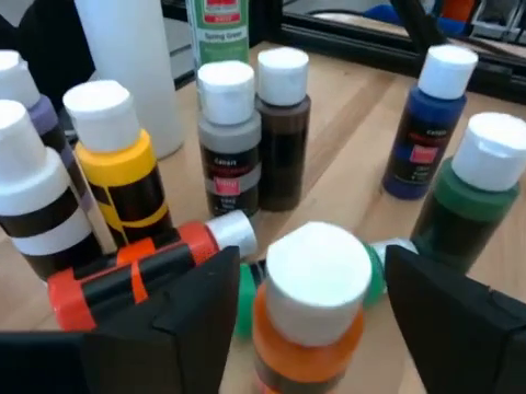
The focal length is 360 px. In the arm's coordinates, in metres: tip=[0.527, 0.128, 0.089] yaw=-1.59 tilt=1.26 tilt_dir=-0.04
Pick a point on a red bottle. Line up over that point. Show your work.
Red bottle: pixel (127, 279)
Going straight down, the gripper lands at: (311, 259)
Gap right in the picture ~ -0.077 m
Gap up in the picture ~ 0.029 m (as if seen from straight overhead; perspective puts the point's pixel below the landing spot)
Picture right, in the arm's axes = (cos(yaw), sin(yaw)) = (cos(-1.59), sin(-1.59)) = (-0.019, -1.000)
Picture up, in the arm's axes = (-sin(yaw), cos(yaw)) = (1.000, -0.019)
Move = gap right * picture right + gap up * picture up = -0.077 * (-0.019, -1.000) + 0.029 * (1.000, -0.019) = (0.030, 0.076) m
Target = tip + move = (0.527, 0.128) + (0.030, 0.076) = (0.557, 0.204) m
Distance to move = sqrt(0.030**2 + 0.076**2) = 0.082 m
Lined up before the move (within 0.02 m)? 0.082 >= 0.02, so no
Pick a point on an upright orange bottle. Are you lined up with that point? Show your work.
Upright orange bottle: pixel (311, 296)
Going straight down, the gripper lands at: (311, 259)
Gap right in the picture ~ -0.004 m
Gap up in the picture ~ -0.024 m
Picture right, in the arm's axes = (cos(yaw), sin(yaw)) = (cos(-1.59), sin(-1.59)) = (-0.019, -1.000)
Picture up, in the arm's axes = (-sin(yaw), cos(yaw)) = (1.000, -0.019)
Move = gap right * picture right + gap up * picture up = -0.004 * (-0.019, -1.000) + (-0.024) * (1.000, -0.019) = (-0.024, 0.004) m
Target = tip + move = (0.527, 0.128) + (-0.024, 0.004) = (0.503, 0.132) m
Distance to move = sqrt((-0.024)**2 + 0.004**2) = 0.024 m
Lined up (within 0.02 m)? 0.024 >= 0.02, so no
